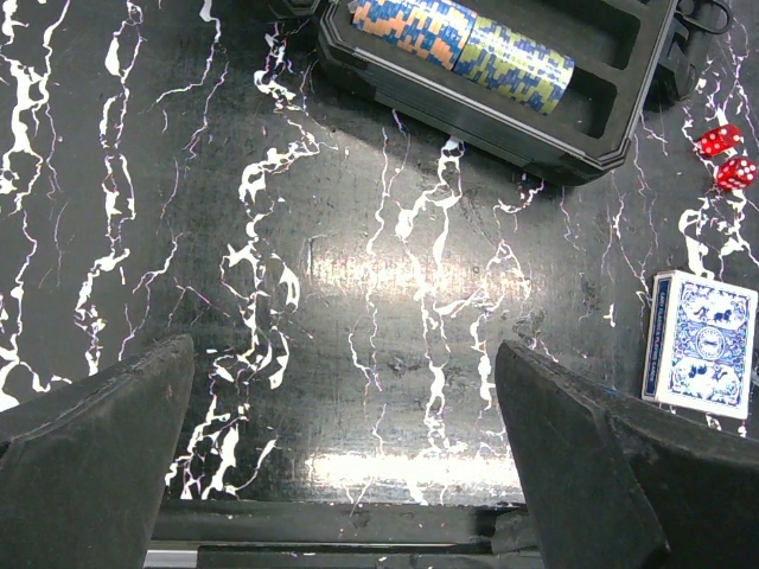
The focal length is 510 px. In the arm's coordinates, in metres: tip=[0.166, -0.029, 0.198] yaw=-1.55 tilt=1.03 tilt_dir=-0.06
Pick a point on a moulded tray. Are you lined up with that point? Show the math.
Moulded tray: pixel (571, 145)
Going straight down, the gripper lands at: (308, 360)
Error right in the picture ≈ 0.158 m
Error up in the picture ≈ 0.132 m
Picture right, in the arm's axes = (cos(yaw), sin(yaw)) = (cos(-1.55), sin(-1.55)) = (0.021, -1.000)
Picture up, in the arm's axes = (-sin(yaw), cos(yaw)) = (1.000, 0.021)
Move = error right × picture right + error up × picture up = 0.158 × (0.021, -1.000) + 0.132 × (1.000, 0.021) = (0.135, -0.155) m
New position = tip + move = (0.166, -0.029) + (0.135, -0.155) = (0.301, -0.184) m
Distance to move = √(0.135² + (-0.155)²) = 0.206 m
Lined up (within 0.02 m)? 0.206 ≥ 0.02, so no
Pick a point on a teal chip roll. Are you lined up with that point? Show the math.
Teal chip roll: pixel (504, 62)
Going straight down, the gripper lands at: (308, 360)
Error right in the picture ≈ 0.110 m
Error up in the picture ≈ 0.174 m
Picture right, in the arm's axes = (cos(yaw), sin(yaw)) = (cos(-1.55), sin(-1.55)) = (0.021, -1.000)
Picture up, in the arm's axes = (-sin(yaw), cos(yaw)) = (1.000, 0.021)
Move = error right × picture right + error up × picture up = 0.110 × (0.021, -1.000) + 0.174 × (1.000, 0.021) = (0.176, -0.106) m
New position = tip + move = (0.166, -0.029) + (0.176, -0.106) = (0.342, -0.135) m
Distance to move = √(0.176² + (-0.106)²) = 0.205 m
Lined up (within 0.02 m)? 0.205 ≥ 0.02, so no
